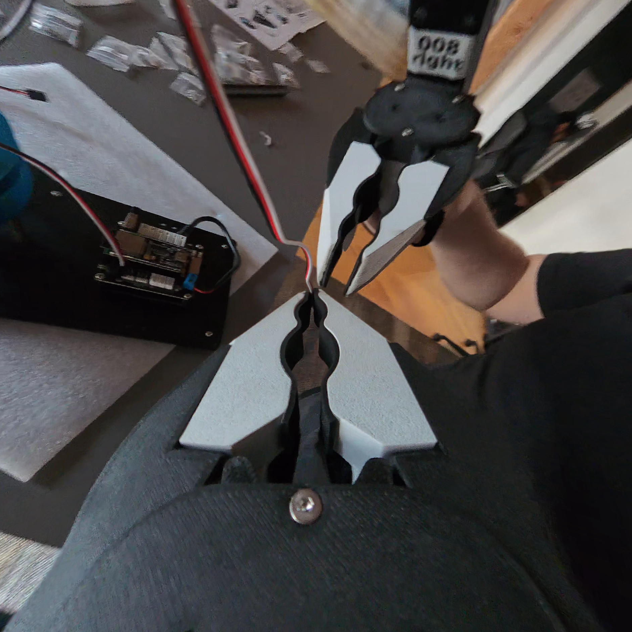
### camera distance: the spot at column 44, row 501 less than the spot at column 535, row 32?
Yes

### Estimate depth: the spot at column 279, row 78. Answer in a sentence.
Its depth is about 53.2cm.

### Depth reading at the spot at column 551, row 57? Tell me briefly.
Depth: 387.9cm.

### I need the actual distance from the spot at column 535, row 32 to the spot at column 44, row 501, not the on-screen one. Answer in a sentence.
It's about 767.0cm.

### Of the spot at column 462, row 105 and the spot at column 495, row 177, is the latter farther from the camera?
Yes

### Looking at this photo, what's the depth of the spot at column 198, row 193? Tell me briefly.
Maybe 31.3cm.

